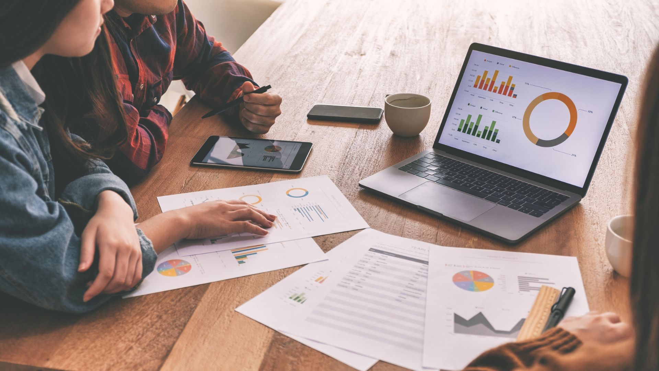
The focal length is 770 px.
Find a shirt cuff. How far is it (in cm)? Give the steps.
Pixel: (145, 260)
Edges: (131, 292), (149, 239)
Span in pixels = √((149 − 131)² + (292 − 239)²) = 56 px
Physical span ≈ 6.8 cm
Distance from the camera = focal length × physical span ÷ span in pixels = 770 × 6.8 ÷ 56 = 93.5 cm
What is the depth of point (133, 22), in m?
1.31
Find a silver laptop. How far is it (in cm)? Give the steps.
Pixel: (509, 144)
Edges: (408, 204), (620, 75)
Span in pixels = √((620 − 408)² + (204 − 75)²) = 248 px
Physical span ≈ 36.2 cm
Distance from the camera = focal length × physical span ÷ span in pixels = 770 × 36.2 ÷ 248 = 112.4 cm
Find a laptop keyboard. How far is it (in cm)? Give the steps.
Pixel: (484, 183)
Edges: (399, 168), (558, 204)
Span in pixels = √((558 − 399)² + (204 − 168)²) = 163 px
Physical span ≈ 24.1 cm
Distance from the camera = focal length × physical span ÷ span in pixels = 770 × 24.1 ÷ 163 = 113.8 cm
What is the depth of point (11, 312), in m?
0.92
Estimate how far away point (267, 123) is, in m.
1.33
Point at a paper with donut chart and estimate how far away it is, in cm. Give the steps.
Pixel: (278, 201)
Edges: (163, 210), (351, 206)
Span in pixels = √((351 − 163)² + (210 − 206)²) = 188 px
Physical span ≈ 26.9 cm
Distance from the camera = focal length × physical span ÷ span in pixels = 770 × 26.9 ÷ 188 = 110.2 cm
